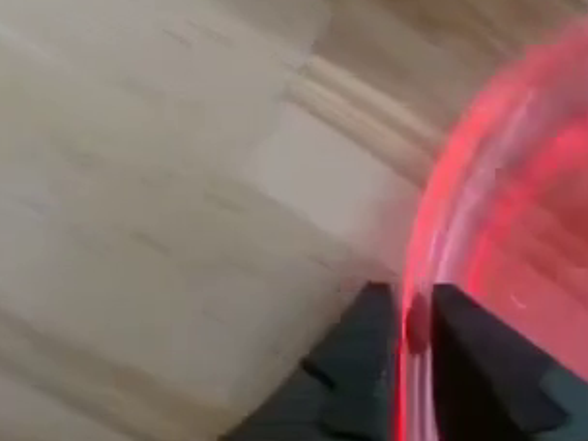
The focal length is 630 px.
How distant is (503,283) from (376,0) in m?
0.061

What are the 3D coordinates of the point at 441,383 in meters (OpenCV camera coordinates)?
(0.021, 0.023, 0.089)

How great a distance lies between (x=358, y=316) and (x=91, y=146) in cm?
5.3

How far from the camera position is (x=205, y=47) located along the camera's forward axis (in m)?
0.114

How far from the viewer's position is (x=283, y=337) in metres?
0.111

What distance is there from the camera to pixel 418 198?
0.388 ft

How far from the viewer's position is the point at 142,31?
111 mm

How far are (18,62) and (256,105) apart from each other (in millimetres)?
39

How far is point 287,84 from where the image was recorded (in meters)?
0.117

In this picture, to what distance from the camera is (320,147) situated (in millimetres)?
117

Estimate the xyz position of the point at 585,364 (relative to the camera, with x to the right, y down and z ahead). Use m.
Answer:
(0.056, 0.028, 0.118)

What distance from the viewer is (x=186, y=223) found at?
0.109 m

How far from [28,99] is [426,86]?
0.235ft

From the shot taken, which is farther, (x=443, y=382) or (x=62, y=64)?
(x=62, y=64)

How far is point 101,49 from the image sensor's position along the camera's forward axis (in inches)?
4.30

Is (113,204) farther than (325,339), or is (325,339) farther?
(113,204)

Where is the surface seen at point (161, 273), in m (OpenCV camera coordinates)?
(-0.022, 0.009, 0.107)

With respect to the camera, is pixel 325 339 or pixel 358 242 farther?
pixel 358 242

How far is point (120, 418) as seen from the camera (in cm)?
10.3

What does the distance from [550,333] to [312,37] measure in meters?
0.073

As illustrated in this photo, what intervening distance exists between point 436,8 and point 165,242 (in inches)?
2.80
